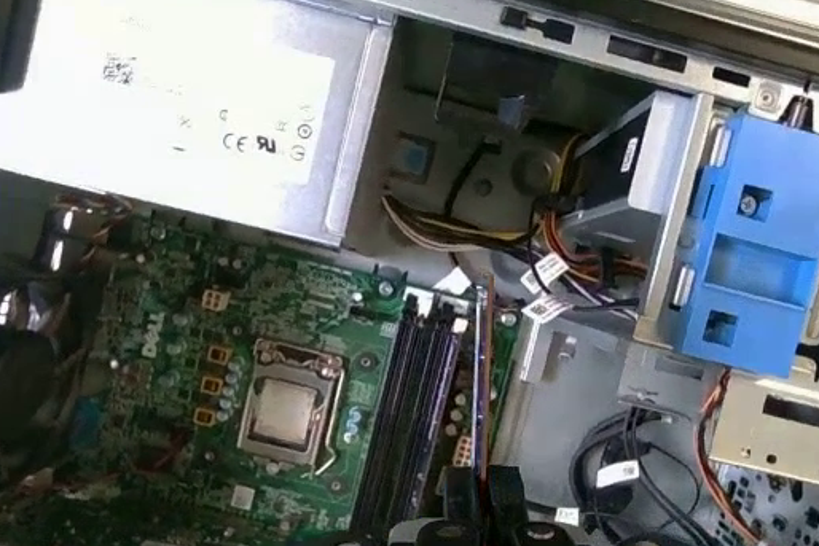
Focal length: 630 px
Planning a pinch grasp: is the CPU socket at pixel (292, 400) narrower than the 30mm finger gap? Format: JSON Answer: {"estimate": false}
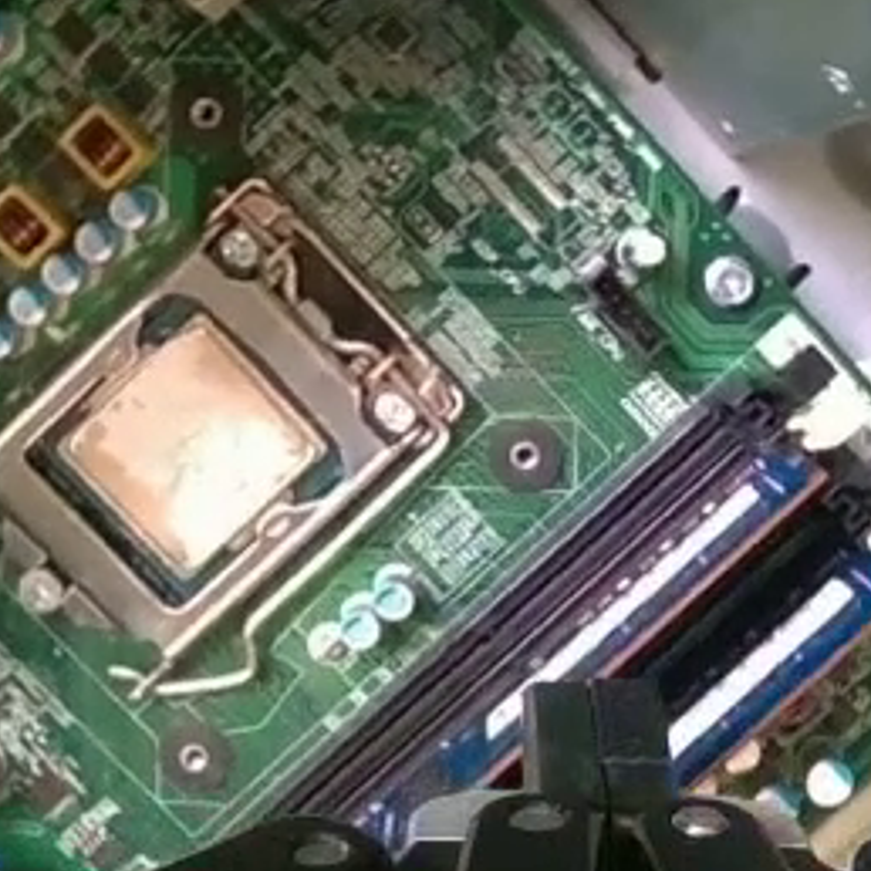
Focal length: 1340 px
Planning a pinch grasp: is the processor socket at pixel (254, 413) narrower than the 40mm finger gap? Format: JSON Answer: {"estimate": false}
